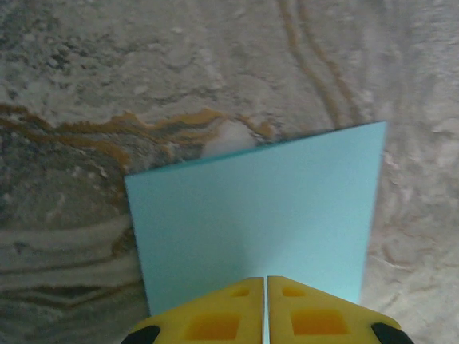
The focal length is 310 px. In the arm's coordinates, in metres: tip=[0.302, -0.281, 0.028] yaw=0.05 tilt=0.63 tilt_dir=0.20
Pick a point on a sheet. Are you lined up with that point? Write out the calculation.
Sheet: pixel (255, 207)
Spot straight below the gripper: (238, 268)
Offset right in the image ≈ 0.007 m
Offset up in the image ≈ 0.022 m
Image right, in the arm's axes = (cos(yaw), sin(yaw)) = (cos(0.05), sin(0.05)) = (0.999, 0.050)
Image up, in the arm's axes = (-sin(yaw), cos(yaw)) = (-0.050, 0.999)
Move = offset right × image right + offset up × image up = 0.007 × (0.999, 0.050) + 0.022 × (-0.050, 0.999) = (0.006, 0.022) m
Goal = tip + move = (0.302, -0.281) + (0.006, 0.022) = (0.308, -0.259) m
Length of the move = √(0.006² + 0.022²) = 0.023 m
Lined up (within 0.02 m)? 0.023 ≥ 0.02, so no
